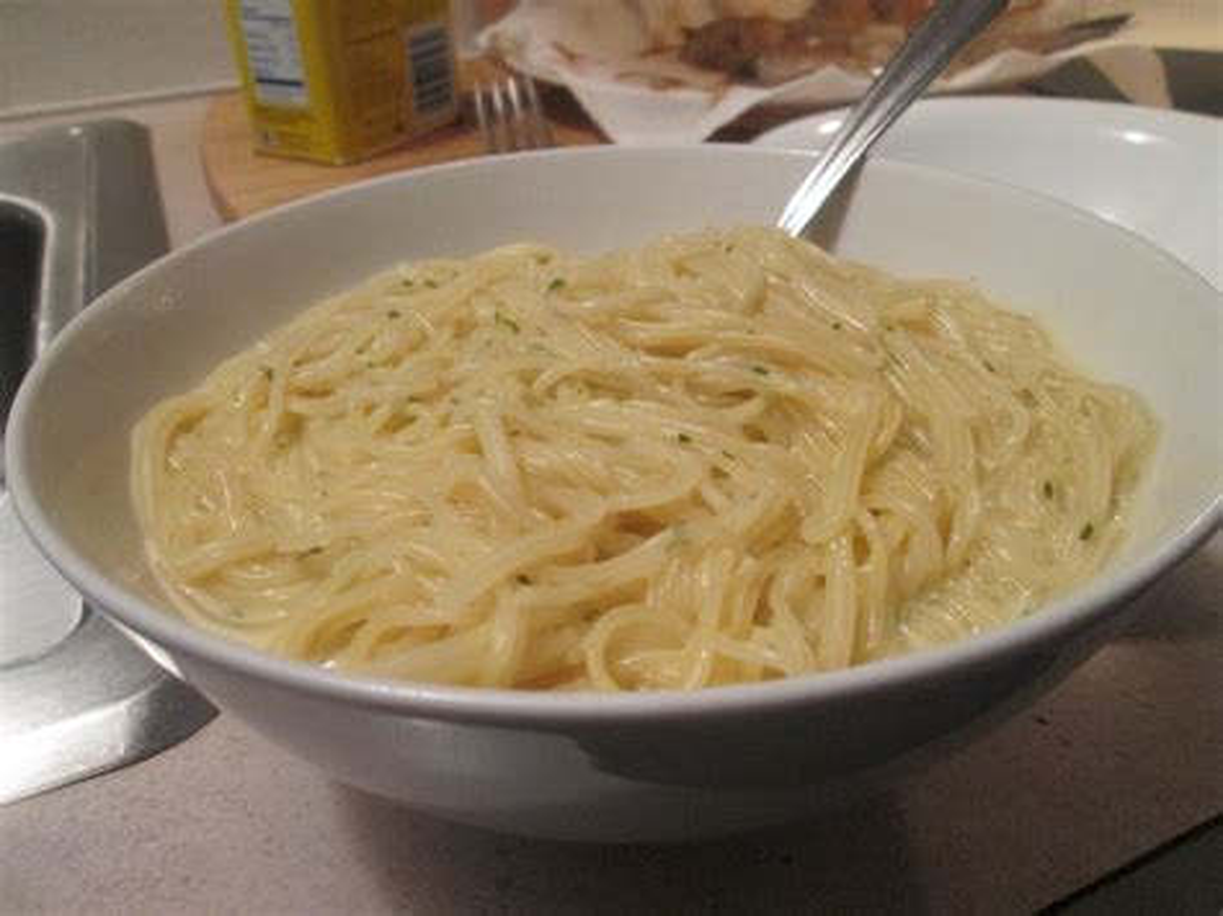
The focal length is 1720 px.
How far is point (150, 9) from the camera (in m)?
0.736
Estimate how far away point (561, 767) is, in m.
0.336
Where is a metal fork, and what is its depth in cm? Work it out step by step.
Pixel: (512, 114)
Edges: (483, 83), (540, 148)
Span in pixels = √((540 − 483)² + (148 − 83)²) = 86 px
Physical span ≈ 3.2 cm
Distance from the camera = focal length × physical span ÷ span in pixels = 1720 × 3.2 ÷ 86 = 64.0 cm
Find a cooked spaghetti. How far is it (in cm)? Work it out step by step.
Pixel: (636, 470)
Edges: (132, 486), (1146, 447)
Span in pixels = √((1146 − 132)² + (486 − 447)²) = 1015 px
Physical span ≈ 23.9 cm
Distance from the camera = focal length × physical span ÷ span in pixels = 1720 × 23.9 ÷ 1015 = 40.5 cm
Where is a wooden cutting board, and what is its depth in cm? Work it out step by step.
Pixel: (295, 176)
Edges: (207, 171), (589, 119)
Span in pixels = √((589 − 207)² + (171 − 119)²) = 386 px
Physical span ≈ 14.2 cm
Distance from the camera = focal length × physical span ÷ span in pixels = 1720 × 14.2 ÷ 386 = 63.3 cm
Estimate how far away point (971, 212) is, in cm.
45.5
